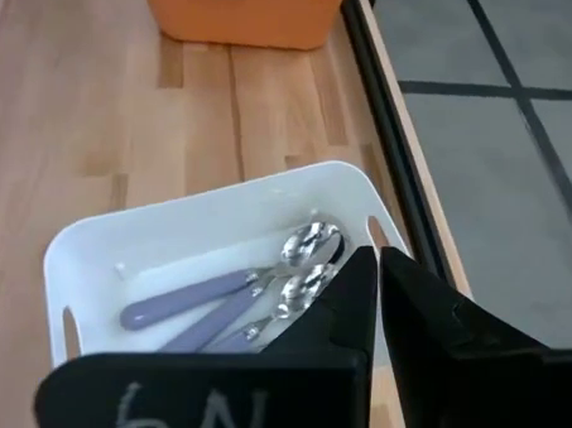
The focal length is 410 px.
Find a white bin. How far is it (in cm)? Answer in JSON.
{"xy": [139, 251], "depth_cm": 27.3}
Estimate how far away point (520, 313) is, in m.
1.271
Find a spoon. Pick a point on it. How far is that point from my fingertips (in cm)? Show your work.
Where the fingertips would meet: pixel (386, 267), depth ≈ 10.9 cm
Spoon: pixel (148, 312), depth ≈ 27.6 cm
Forward = object depth − fingertip depth = 27.6 − 10.9 = 16.7 cm
Right of the fingertips ≈ -14.5 cm
Down from the fingertips ≈ 6.0 cm
Straight-line distance = √(forward² + right² + down²) = √(16.7² + (-14.5)² + 6.0²) = 22.9 cm
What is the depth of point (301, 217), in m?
0.327
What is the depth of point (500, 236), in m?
1.401
